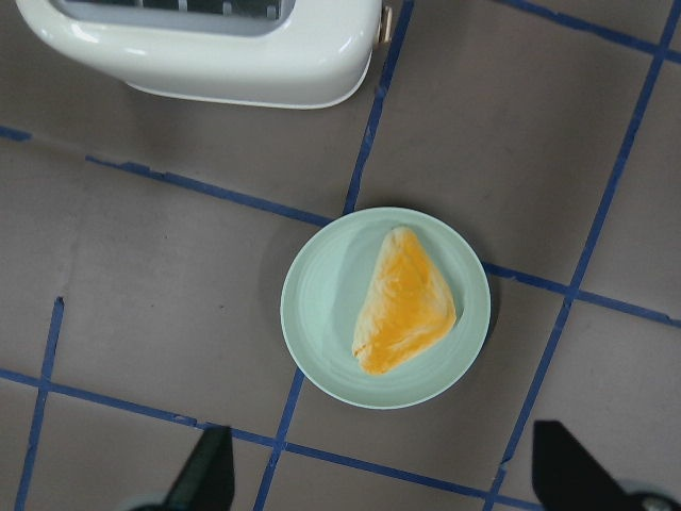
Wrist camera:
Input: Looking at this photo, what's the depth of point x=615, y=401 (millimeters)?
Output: ~516 mm
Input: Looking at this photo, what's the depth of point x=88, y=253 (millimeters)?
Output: ~475 mm
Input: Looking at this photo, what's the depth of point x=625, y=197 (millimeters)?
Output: ~477 mm
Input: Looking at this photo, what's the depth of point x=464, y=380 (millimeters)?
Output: ~507 mm
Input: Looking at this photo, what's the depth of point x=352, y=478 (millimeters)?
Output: ~525 mm
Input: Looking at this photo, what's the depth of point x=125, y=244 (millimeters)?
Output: ~474 mm
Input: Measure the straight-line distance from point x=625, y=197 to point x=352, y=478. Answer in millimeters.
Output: ~399 mm
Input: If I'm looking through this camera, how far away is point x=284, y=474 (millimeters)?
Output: ~522 mm
